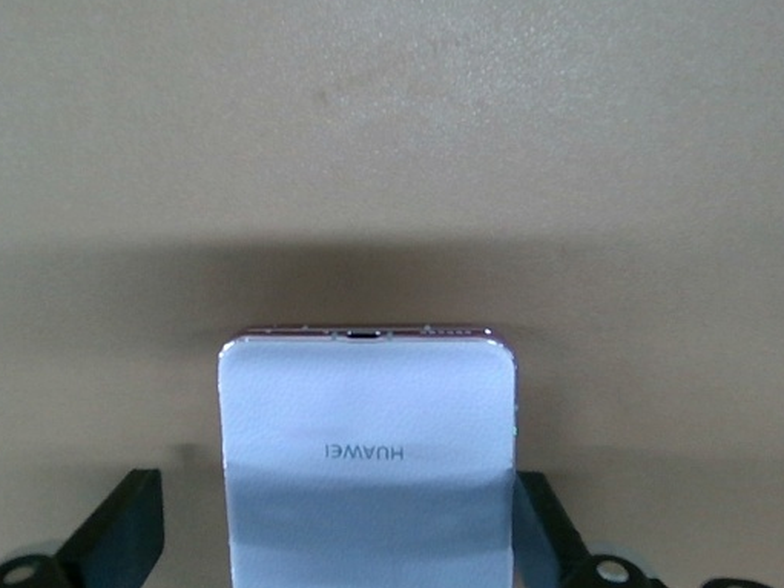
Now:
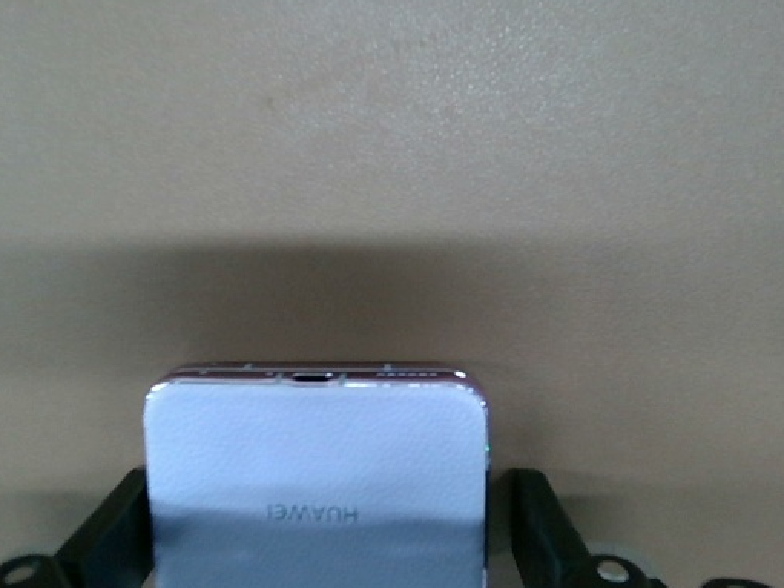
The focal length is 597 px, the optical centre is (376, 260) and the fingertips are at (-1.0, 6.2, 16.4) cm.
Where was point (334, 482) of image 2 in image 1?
[382, 424]
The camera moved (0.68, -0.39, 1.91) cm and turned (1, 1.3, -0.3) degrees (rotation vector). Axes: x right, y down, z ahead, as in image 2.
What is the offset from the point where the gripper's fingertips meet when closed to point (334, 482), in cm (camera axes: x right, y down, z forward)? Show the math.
In image 1: (382, 424)
Lens distortion: small
With the camera's turn undone = (382, 424) rotated by (-1, -1.3, 0.3) degrees = (368, 435)
Disparity in y = 435 - 482 = -47 px
Pixels from centre = 435 - 260 = 175 px
Depth = (focal length * move down - pixels from centre * move ahead) / disparity = (597 * (-0.39) - 175 * 1.91) / (-47) = (-232.83 - 334.25) / (-47) = -567.08 / (-47) = 12.1 cm
Right of the camera = (x - centre x) * depth / focal length = (334 - 376) * 12.1 / 597 = -0.9 cm
Down from the camera = (y - centre y) * depth / focal length = (482 - 260) * 12.1 / 597 = 4.5 cm
From the fingertips = (right, down, depth) - fingertips = (-0.9, 4.5, 12.1) - (-1.0, 6.2, 16.4) = (0.1, -1.7, -4.3) cm
If I closed now, would that point be between the fingertips? no
